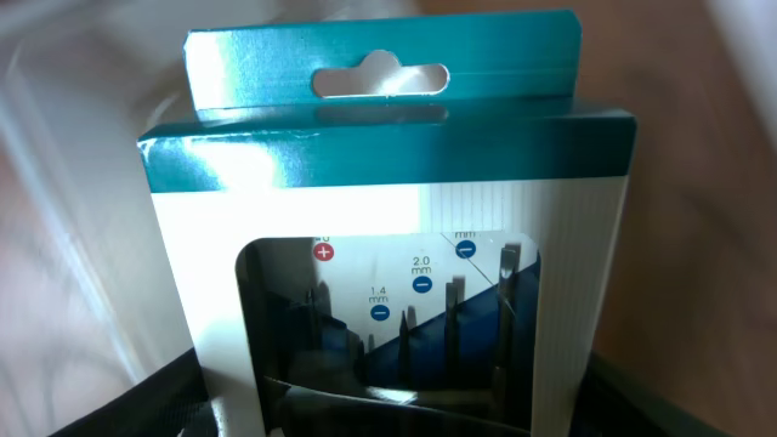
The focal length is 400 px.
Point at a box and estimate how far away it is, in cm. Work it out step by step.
Location: (368, 206)
Edge pixels: (159, 223), (617, 223)
Apparent size = 617 - 159 = 458 px
Real size ≈ 7.8 cm
Depth = focal length · real size / apparent size = 400 · 7.8 / 458 = 6.8 cm
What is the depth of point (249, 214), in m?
0.067
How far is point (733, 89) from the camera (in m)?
0.314
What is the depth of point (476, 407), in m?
0.087
